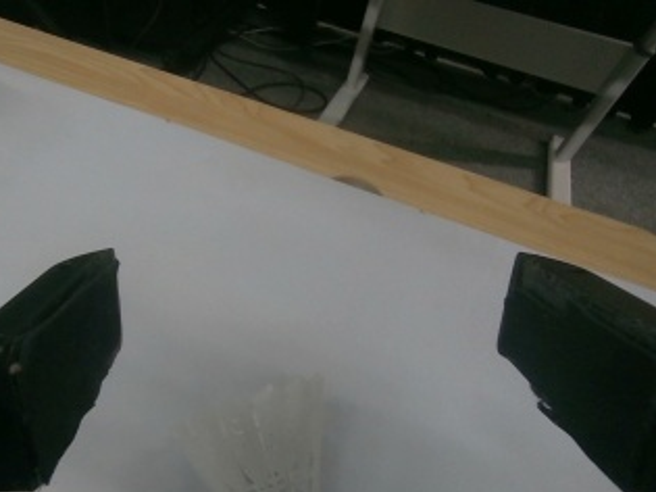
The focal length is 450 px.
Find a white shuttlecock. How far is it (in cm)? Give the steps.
Location: (250, 443)
Endpoints: (180, 437), (321, 437)
Size in the image = 321 - 180 = 141 px
Actual size ~ 6.4 cm
Depth = focal length * actual size / size in the image = 450 * 6.4 / 141 = 20.4 cm
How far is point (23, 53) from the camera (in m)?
0.43
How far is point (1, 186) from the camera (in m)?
0.28
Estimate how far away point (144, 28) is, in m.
1.41
